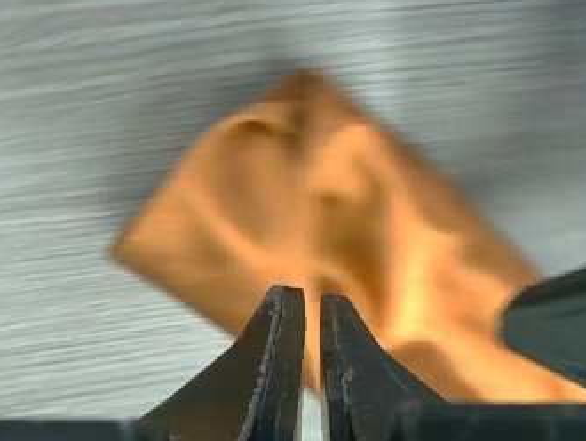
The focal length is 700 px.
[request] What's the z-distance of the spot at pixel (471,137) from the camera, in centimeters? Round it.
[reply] Approximately 21 cm
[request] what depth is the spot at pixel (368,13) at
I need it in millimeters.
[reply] Approximately 197 mm
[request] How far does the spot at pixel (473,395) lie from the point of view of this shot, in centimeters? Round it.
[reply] Approximately 24 cm
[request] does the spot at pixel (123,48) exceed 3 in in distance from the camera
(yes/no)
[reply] Yes
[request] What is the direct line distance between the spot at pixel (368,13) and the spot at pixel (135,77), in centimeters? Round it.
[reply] Approximately 7 cm
